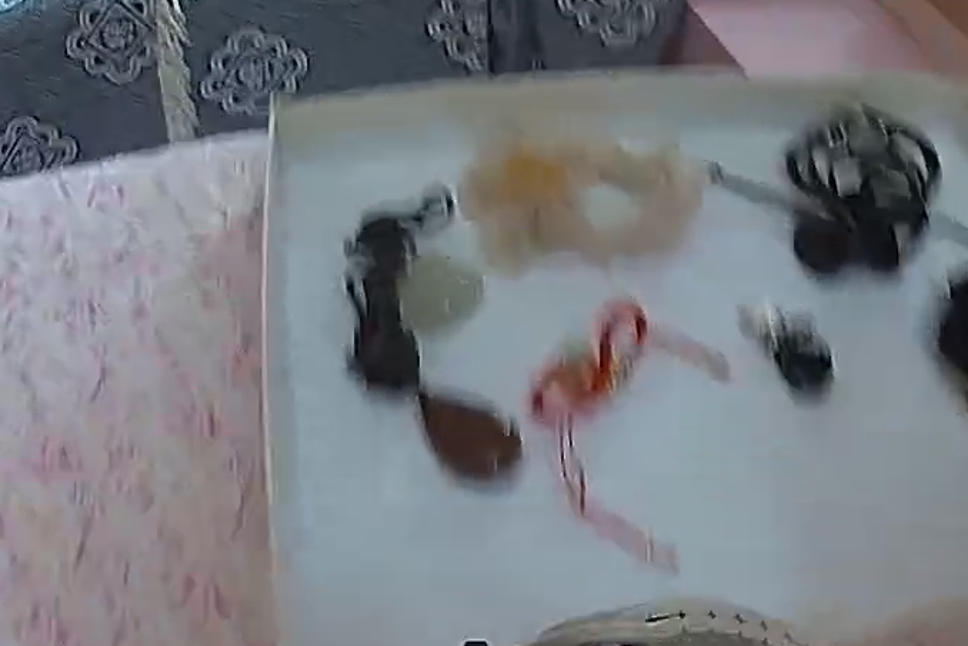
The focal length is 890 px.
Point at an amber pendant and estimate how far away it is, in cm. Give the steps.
Pixel: (474, 443)
Edges: (423, 425), (521, 457)
Size in pixels = √((521 − 423)² + (457 − 425)²) = 103 px
Actual size ≈ 3.3 cm
Distance = focal length × actual size ÷ size in pixels = 890 × 3.3 ÷ 103 = 28.5 cm
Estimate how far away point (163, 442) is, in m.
0.28
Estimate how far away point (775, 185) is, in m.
0.35
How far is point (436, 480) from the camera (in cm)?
27.5
